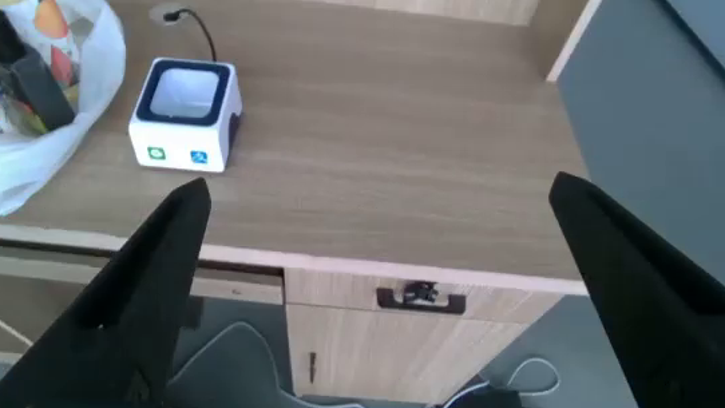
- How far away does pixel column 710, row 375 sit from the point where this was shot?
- 7.0 centimetres.
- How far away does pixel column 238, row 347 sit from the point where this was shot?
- 100.7 centimetres.
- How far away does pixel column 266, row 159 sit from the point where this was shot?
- 50.3 centimetres.
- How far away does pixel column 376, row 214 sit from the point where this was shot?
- 48.1 centimetres.
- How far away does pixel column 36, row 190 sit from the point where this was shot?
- 42.9 centimetres.
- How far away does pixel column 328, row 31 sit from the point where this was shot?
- 64.9 centimetres.
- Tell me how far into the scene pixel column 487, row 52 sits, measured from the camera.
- 68.0 centimetres.
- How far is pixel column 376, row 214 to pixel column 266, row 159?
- 14.2 centimetres.
